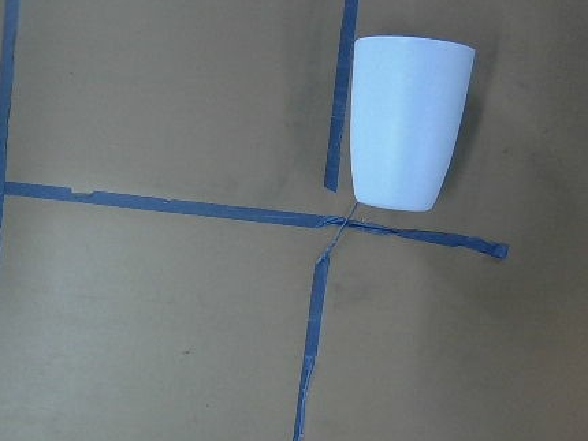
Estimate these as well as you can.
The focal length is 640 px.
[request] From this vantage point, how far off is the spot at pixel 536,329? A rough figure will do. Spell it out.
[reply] Four hundred seventy-one millimetres
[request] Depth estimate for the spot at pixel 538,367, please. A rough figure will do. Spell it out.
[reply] Four hundred seventy-two millimetres
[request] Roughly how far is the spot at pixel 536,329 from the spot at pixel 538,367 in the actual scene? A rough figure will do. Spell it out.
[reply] Twenty-nine millimetres
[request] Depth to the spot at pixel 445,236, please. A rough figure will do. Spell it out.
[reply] Four hundred sixty-eight millimetres
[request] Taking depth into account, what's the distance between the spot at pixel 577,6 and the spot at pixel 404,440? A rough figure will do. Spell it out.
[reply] Three hundred forty millimetres
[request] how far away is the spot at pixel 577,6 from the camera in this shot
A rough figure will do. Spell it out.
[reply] Four hundred sixty millimetres
